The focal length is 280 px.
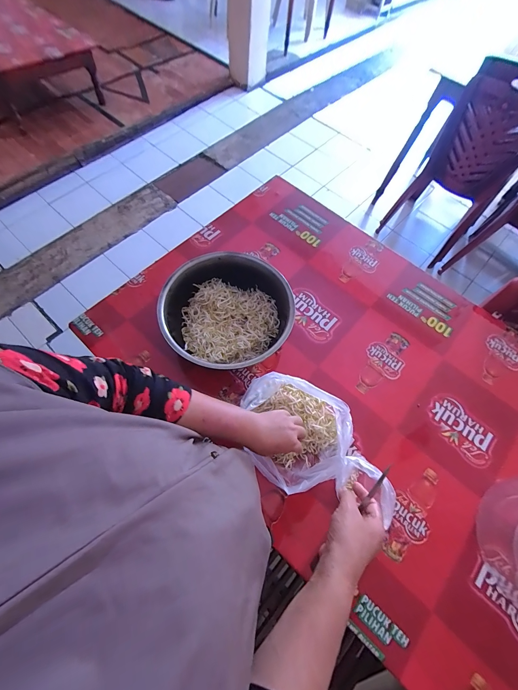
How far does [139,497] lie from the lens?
0.207m

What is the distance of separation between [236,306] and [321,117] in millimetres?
2432

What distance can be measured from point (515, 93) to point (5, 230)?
2.618 metres

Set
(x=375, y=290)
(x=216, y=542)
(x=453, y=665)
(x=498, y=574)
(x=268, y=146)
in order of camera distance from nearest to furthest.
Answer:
1. (x=216, y=542)
2. (x=453, y=665)
3. (x=498, y=574)
4. (x=375, y=290)
5. (x=268, y=146)

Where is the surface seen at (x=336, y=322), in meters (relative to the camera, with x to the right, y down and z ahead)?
(0.204, -0.056, 0.741)

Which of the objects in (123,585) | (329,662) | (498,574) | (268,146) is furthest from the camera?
(268,146)

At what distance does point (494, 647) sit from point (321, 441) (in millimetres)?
446

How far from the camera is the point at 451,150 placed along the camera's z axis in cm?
142.3

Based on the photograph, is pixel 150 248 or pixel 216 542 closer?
pixel 216 542

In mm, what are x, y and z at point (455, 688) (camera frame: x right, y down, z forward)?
(327, 574, 455)

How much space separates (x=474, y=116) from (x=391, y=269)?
3.360ft

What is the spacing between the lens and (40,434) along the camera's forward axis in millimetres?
186

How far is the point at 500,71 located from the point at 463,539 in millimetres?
1589

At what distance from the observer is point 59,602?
0.139 metres

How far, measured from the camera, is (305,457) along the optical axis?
1.890 ft

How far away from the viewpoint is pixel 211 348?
0.644 metres

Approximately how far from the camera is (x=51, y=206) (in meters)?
1.898

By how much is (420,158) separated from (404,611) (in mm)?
2144

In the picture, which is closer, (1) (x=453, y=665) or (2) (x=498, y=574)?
(1) (x=453, y=665)

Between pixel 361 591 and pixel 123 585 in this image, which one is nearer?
pixel 123 585

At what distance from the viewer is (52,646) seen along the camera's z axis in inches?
5.09

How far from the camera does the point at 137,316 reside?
0.697 m

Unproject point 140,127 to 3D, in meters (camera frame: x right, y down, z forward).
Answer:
(-0.907, -1.649, 2.141)
